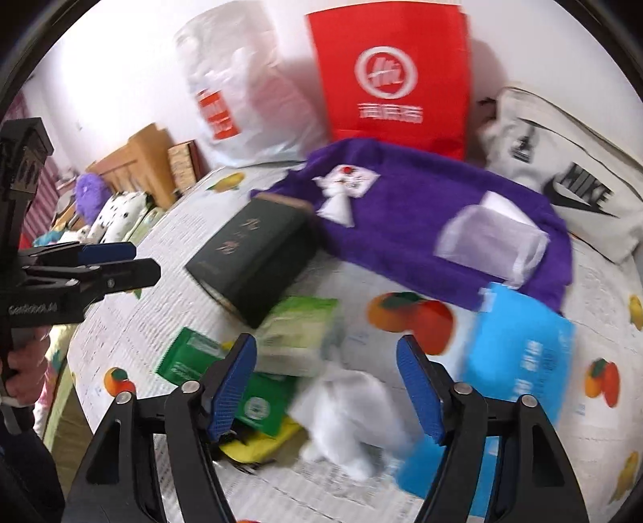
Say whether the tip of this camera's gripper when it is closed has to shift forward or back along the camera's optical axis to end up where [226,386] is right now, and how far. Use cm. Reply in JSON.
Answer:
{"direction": "back", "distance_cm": 5.3}

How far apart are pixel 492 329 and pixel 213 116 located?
47.8cm

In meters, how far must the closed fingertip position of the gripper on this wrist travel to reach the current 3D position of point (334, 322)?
0.05

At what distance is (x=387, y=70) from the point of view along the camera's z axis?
0.820 feet

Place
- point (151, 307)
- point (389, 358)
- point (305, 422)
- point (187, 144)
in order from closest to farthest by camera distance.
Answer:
point (305, 422) < point (389, 358) < point (151, 307) < point (187, 144)

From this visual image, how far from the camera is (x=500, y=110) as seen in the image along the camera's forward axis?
0.23m

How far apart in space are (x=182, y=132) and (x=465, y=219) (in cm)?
89.0

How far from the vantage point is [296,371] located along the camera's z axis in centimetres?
15.1

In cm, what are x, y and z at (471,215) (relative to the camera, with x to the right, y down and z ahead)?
(15.7, -6.3, 23.1)

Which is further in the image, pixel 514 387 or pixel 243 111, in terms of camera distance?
pixel 243 111

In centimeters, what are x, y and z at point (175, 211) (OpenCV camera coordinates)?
(-29.3, -12.1, 40.5)

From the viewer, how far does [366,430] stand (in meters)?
0.13

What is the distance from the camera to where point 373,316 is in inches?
8.55

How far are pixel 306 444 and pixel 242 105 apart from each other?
16.98 inches

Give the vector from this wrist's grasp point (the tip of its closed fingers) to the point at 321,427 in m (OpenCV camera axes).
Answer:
(-0.004, 0.059, 0.003)

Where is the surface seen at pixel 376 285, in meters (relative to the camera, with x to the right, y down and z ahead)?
(0.048, 0.011, 0.236)

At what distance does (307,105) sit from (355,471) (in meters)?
0.49

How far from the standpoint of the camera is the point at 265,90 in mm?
301

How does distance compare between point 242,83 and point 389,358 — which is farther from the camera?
point 242,83

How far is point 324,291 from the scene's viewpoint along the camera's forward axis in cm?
24.2

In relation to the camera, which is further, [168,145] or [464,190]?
[168,145]

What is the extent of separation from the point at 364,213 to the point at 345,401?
225 millimetres

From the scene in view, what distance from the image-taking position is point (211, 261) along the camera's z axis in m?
0.20

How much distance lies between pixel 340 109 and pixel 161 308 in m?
0.40

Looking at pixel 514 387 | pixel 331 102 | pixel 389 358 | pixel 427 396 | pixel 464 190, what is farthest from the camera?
pixel 331 102

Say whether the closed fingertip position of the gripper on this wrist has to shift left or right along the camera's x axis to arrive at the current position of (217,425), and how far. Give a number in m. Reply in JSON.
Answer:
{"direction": "left", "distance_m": 0.036}

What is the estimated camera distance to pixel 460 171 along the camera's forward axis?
0.970ft
